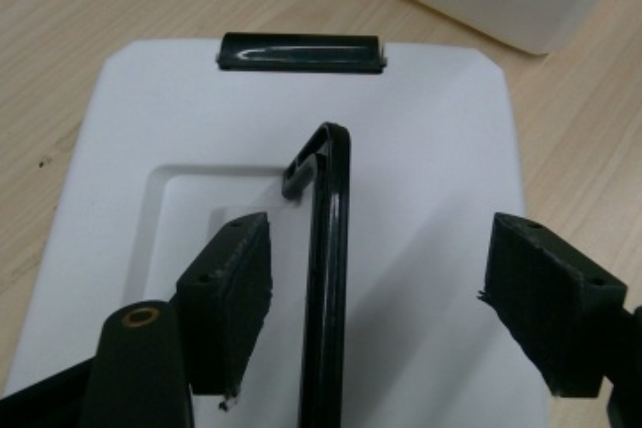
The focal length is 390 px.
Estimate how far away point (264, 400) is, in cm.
12.6
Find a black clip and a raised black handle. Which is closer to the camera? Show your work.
Black clip: at (300, 50), depth ≈ 16.1 cm
Raised black handle: at (329, 259), depth ≈ 9.4 cm
Comparison: 9.4 < 16.1
Answer: raised black handle
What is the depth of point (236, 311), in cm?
7.3
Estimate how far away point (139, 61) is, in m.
0.17
